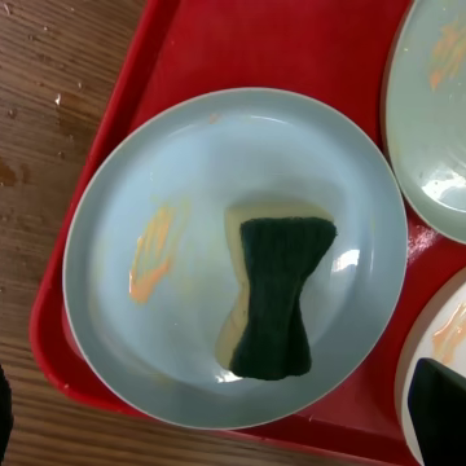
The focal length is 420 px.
For alignment with the tray located at (308, 47), the direction of travel is right.
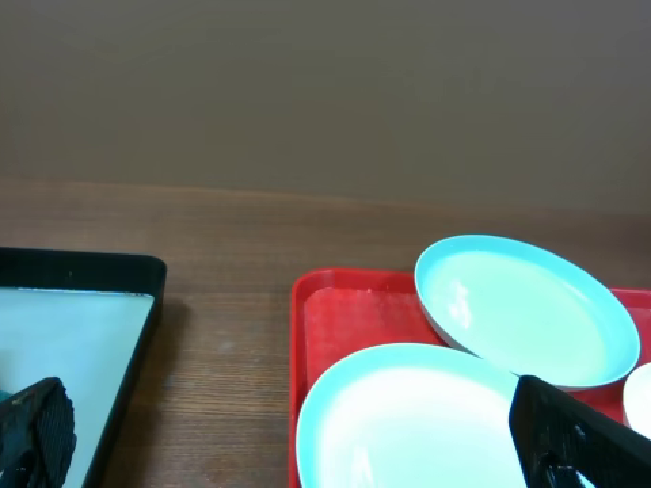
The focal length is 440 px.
For alignment with the white plate located at (404, 418), the direction of travel is right.
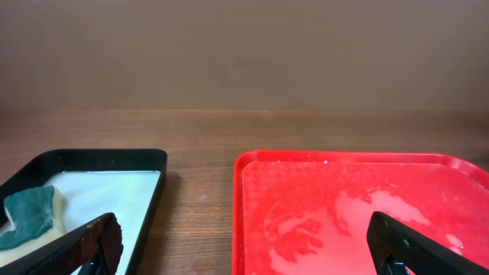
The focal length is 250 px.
For alignment with the sponge located at (34, 205), the direction of travel is left.
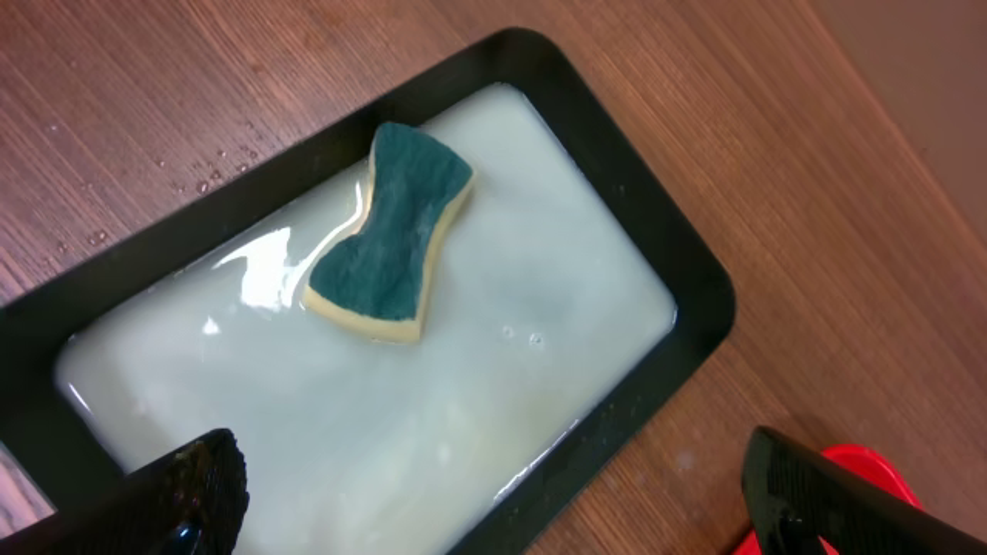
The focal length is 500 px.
For alignment with the tray located at (515, 59), the direction of travel is right.
